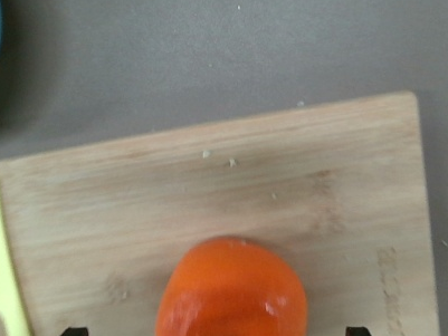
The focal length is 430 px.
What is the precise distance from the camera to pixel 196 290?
195 mm

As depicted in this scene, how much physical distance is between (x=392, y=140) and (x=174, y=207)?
0.124 m

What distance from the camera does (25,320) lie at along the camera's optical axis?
0.815ft

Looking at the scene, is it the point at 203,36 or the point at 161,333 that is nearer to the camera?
the point at 161,333

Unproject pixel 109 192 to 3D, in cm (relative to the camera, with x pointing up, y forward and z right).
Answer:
(-1.3, 23.8, -6.2)

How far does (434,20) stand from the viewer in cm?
23.2

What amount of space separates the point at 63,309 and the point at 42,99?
0.119m

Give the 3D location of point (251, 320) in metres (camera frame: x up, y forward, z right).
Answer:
(-0.067, 0.190, 0.012)

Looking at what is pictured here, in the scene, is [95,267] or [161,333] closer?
[161,333]

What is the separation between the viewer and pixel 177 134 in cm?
23.3

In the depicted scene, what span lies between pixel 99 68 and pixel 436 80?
0.187m

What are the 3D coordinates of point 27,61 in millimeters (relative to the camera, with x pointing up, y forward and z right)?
(58, 241, -107)

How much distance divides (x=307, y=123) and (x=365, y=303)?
0.360 feet

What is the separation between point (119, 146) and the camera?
9.24 inches

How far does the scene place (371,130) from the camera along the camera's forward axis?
22.8 cm

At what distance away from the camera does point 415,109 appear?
0.226m

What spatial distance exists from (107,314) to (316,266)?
122mm

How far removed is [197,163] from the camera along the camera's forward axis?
235mm

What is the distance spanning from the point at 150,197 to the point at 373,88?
5.41 inches

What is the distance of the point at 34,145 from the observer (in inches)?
9.77
